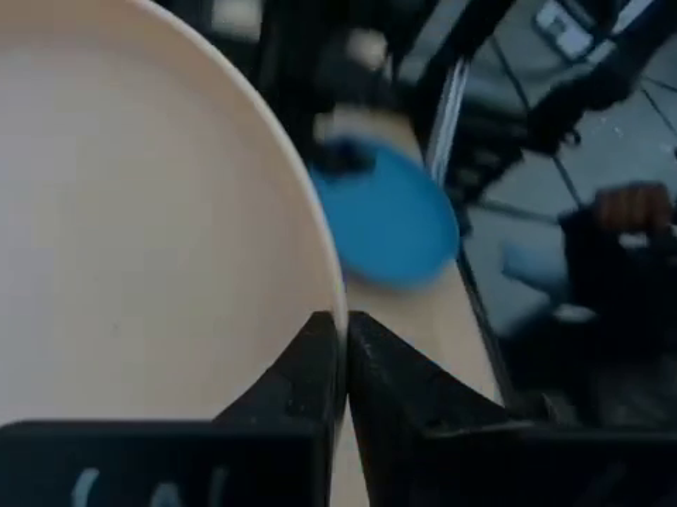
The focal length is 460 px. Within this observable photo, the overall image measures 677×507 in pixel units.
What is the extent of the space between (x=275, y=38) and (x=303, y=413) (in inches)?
12.81

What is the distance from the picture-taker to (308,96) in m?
0.34

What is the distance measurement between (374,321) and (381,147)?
0.47m

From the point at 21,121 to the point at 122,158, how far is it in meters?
0.03

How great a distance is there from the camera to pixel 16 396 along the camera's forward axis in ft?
0.43

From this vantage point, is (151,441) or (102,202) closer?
(151,441)

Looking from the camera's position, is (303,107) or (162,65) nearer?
(162,65)

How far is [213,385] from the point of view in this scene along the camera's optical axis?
0.413ft

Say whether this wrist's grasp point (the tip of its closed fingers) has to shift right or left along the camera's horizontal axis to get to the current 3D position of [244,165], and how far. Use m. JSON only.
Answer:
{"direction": "left", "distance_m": 0.027}

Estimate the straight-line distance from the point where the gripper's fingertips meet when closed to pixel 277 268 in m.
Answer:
0.03

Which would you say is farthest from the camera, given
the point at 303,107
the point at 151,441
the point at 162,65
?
the point at 303,107

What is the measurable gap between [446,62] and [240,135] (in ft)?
1.78

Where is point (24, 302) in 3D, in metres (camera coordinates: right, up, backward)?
(-0.097, -0.015, -0.134)

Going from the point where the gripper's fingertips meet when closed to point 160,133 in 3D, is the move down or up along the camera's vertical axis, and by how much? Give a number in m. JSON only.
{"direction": "up", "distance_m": 0.053}

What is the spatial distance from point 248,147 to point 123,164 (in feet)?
0.13

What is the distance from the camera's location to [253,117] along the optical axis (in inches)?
4.34

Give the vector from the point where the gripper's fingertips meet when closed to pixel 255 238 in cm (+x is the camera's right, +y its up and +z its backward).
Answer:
(-2.4, 2.4, -1.0)

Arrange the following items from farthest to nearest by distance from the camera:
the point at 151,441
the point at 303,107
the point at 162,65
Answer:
1. the point at 303,107
2. the point at 162,65
3. the point at 151,441

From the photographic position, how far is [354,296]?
432mm

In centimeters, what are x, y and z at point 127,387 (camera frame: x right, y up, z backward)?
(-6.3, -4.0, -13.2)

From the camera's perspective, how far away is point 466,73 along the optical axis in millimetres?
591

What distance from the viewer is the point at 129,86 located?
0.397 feet

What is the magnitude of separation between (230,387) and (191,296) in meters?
0.03

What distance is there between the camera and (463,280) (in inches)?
20.51

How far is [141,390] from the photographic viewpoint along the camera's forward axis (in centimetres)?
13.1

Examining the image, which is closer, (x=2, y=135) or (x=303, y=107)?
(x=2, y=135)

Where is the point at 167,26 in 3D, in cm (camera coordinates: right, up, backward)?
(-4.2, 5.6, -11.0)
